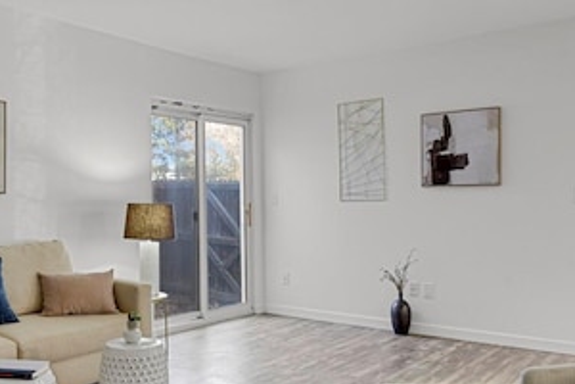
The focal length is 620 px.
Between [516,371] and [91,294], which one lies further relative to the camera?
[516,371]

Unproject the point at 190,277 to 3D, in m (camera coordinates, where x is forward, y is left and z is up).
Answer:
(5.65, 0.91, -0.79)

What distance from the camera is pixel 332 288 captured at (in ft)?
20.0

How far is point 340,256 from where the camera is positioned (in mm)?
6077

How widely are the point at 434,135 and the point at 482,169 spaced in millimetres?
486

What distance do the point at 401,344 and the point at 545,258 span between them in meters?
1.25

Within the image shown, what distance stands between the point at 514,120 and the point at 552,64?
0.47 meters

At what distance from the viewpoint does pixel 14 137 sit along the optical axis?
13.2 feet

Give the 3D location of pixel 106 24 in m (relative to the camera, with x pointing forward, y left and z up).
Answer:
(4.47, 1.36, 1.26)

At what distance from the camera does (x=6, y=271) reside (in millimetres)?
3579

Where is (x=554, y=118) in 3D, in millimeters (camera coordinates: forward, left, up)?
(5161, -1944, 554)

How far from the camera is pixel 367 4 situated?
174 inches

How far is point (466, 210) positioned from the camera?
18.1ft

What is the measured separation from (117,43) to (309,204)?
97.4 inches

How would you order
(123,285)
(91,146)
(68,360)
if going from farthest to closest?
(91,146), (123,285), (68,360)

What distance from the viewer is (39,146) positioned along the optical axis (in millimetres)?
4193

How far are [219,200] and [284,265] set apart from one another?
0.97 metres

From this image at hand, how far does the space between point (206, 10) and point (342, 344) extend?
9.21 feet

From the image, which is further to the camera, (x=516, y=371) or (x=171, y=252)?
(x=171, y=252)

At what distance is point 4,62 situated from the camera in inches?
156

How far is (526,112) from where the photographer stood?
5.26 metres

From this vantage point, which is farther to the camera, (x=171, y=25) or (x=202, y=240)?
(x=202, y=240)

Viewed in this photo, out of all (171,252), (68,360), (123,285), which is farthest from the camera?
(171,252)
